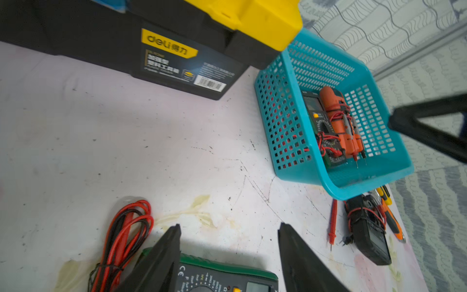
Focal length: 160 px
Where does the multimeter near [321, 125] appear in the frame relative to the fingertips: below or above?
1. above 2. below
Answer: 1
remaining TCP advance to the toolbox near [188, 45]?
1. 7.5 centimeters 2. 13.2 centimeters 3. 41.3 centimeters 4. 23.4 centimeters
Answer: 2
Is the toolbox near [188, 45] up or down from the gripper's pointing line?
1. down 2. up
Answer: 2
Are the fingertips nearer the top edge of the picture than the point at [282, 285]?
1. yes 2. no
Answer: 1
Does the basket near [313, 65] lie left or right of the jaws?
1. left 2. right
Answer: 2
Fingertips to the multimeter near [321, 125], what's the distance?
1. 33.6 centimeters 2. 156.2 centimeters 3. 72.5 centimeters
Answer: 1
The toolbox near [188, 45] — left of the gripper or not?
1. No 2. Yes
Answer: 2
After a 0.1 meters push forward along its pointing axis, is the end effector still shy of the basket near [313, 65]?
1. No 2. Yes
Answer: 2
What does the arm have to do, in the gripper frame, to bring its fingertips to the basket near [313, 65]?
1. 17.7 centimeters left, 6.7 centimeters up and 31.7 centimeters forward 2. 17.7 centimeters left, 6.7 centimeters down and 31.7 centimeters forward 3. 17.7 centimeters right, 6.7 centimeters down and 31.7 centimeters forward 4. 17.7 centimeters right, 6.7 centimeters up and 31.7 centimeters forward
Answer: 4
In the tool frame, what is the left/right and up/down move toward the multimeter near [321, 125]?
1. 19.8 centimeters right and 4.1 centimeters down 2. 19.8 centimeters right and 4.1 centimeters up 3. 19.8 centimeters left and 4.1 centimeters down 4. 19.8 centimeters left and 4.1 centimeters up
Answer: 1
